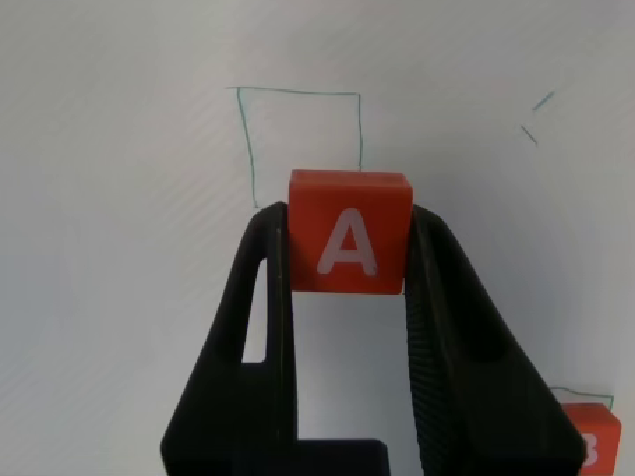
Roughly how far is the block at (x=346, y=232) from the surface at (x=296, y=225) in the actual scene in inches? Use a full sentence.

The surface at (x=296, y=225) lies at a distance from the block at (x=346, y=232) of about 0.5 in.

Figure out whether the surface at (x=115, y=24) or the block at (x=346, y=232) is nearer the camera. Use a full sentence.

Comparing the block at (x=346, y=232) and the surface at (x=115, y=24), the smaller distance from the camera belongs to the block at (x=346, y=232).

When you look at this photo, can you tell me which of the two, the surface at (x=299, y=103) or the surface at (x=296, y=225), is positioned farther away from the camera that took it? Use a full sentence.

Of the surface at (x=299, y=103) and the surface at (x=296, y=225), the one farther from the camera is the surface at (x=299, y=103).

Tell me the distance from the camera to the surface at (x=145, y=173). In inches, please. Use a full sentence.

The distance between the lens and the surface at (x=145, y=173) is 7.3 in.

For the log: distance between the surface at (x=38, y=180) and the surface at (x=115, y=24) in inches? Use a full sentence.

The straight-line distance between the surface at (x=38, y=180) and the surface at (x=115, y=24) is 2.8 in.

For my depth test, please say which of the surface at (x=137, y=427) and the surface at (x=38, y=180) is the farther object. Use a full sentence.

Comparing the surface at (x=38, y=180) and the surface at (x=137, y=427), the more distant object is the surface at (x=137, y=427).

